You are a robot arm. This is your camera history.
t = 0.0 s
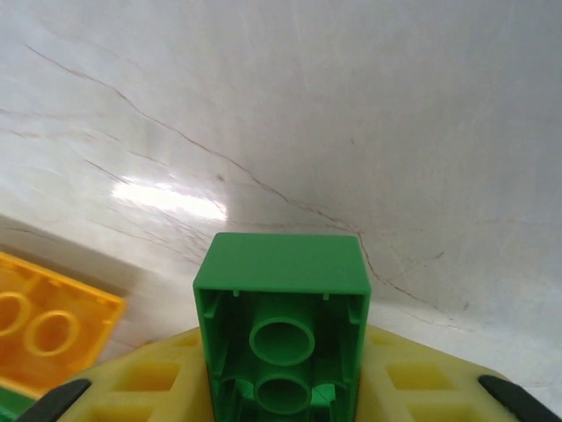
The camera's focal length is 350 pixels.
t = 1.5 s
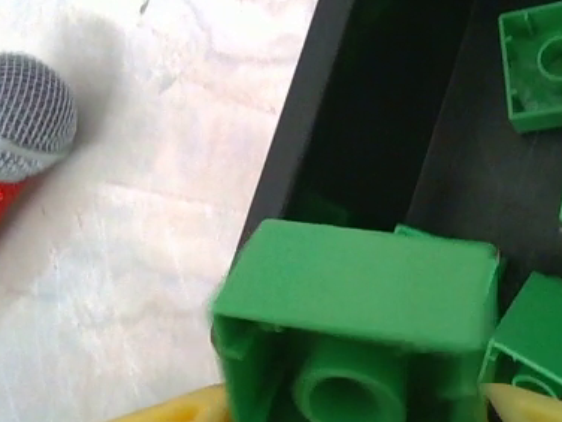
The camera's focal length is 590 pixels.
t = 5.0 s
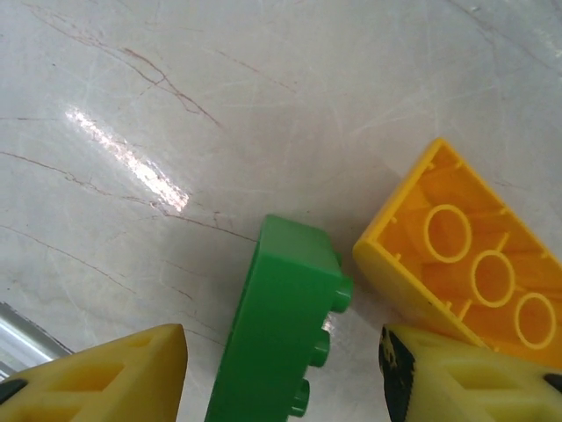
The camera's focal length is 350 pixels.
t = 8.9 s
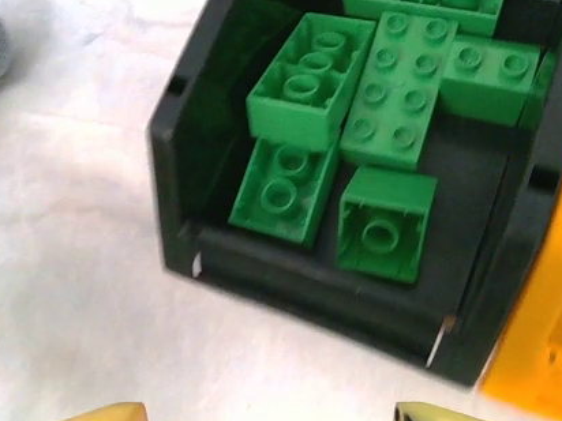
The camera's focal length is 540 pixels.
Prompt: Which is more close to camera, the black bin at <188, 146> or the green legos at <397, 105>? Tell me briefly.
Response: The black bin is nearer the lens.

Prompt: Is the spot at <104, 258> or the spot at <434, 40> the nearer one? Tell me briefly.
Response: The spot at <434, 40> is closest.

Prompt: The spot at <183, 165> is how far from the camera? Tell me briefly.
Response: That's 18.3 centimeters.

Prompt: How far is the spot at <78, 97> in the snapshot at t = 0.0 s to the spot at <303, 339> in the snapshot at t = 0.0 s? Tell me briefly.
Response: I'd say 8.9 centimeters.

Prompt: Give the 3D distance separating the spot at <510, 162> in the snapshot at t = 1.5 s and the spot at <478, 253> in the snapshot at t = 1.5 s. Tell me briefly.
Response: Around 11.8 centimeters.

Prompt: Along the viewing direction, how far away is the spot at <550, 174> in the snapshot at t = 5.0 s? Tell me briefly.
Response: It's roughly 9.8 centimeters from the lens.

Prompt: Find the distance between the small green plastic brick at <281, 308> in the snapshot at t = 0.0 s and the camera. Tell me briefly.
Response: Depth: 7.0 centimeters.

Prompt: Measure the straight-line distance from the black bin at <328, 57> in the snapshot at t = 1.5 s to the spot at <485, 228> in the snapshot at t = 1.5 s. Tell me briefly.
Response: Looks like 8.6 centimeters.

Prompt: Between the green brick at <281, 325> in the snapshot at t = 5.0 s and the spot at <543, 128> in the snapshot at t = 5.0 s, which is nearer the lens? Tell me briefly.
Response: Should be the green brick at <281, 325> in the snapshot at t = 5.0 s.

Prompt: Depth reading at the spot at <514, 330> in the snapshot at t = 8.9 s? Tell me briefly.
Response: The depth is 15.3 centimeters.

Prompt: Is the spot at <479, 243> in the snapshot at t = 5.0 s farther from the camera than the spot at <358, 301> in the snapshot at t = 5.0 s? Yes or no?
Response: No.

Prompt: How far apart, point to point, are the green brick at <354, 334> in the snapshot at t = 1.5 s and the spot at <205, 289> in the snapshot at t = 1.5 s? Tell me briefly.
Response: Close to 17.7 centimeters.

